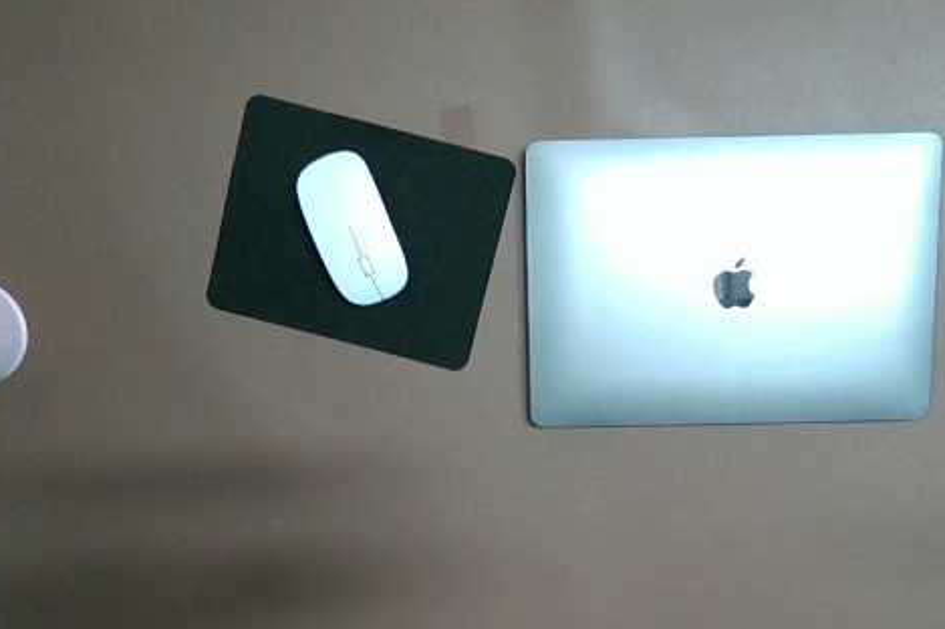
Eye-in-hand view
The estimate for the length of the silver-grey laptop at pixel (724,281) is 0.302 m.
Side to side, the width of the silver-grey laptop at pixel (724,281) is about 0.210 m.
Judging by eye, the silver-grey laptop at pixel (724,281) is 0.579 m from the camera.
